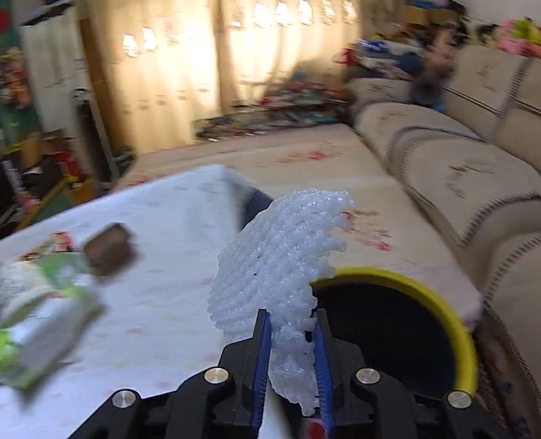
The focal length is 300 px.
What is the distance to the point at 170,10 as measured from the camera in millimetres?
2123

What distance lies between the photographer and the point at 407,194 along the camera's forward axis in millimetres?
1338

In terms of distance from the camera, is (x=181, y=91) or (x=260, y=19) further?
(x=181, y=91)

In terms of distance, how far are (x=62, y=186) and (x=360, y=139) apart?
7.262ft

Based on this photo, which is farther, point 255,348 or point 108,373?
point 108,373

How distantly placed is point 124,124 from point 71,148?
0.693 meters

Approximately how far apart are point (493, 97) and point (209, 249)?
1720 millimetres

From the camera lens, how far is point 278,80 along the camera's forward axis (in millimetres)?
2574

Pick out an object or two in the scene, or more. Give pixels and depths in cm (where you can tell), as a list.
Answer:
- white foam mesh fruit sleeve (278, 258)
- beige sofa (512, 180): 79.9 cm

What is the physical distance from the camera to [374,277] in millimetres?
336

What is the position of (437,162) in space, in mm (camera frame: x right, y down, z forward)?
(660, -242, 1050)

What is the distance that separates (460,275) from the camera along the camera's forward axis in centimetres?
87.0

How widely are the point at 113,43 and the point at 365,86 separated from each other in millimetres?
2297

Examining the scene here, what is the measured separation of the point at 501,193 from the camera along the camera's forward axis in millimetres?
754

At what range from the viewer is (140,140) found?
8.991 ft

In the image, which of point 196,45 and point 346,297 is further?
point 196,45

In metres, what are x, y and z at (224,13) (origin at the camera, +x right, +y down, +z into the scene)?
(-0.435, -1.848, 2.198)

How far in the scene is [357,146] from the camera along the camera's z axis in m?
1.909
